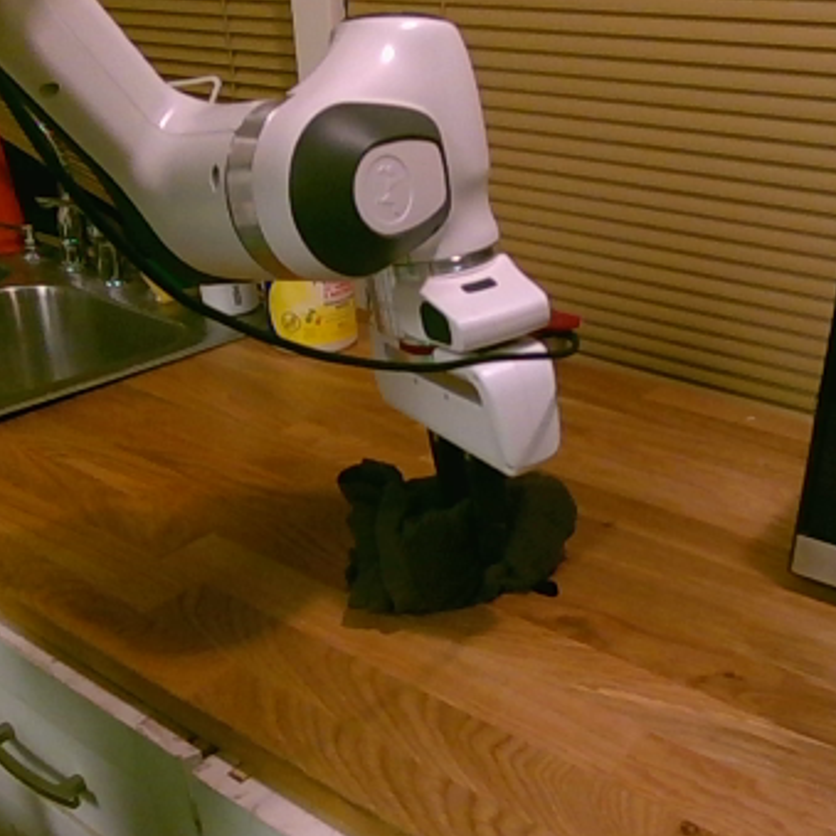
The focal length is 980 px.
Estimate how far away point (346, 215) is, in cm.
48.2
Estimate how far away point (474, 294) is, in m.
0.56
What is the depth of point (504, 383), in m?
0.56
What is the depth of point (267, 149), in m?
0.48
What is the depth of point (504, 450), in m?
0.57
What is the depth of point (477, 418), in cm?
59.2
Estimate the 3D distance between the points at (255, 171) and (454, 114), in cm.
12.7
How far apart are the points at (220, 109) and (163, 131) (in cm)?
3.3
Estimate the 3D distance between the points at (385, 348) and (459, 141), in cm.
17.7
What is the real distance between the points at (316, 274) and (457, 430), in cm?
14.8
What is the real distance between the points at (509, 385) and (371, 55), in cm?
18.7
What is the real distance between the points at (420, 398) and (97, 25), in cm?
28.1
